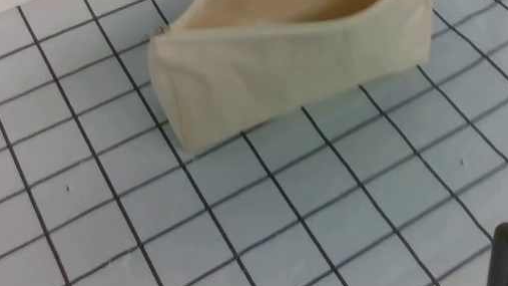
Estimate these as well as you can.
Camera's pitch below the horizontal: 58°
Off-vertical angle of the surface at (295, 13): 16°
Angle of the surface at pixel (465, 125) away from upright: 90°
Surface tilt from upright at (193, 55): 24°
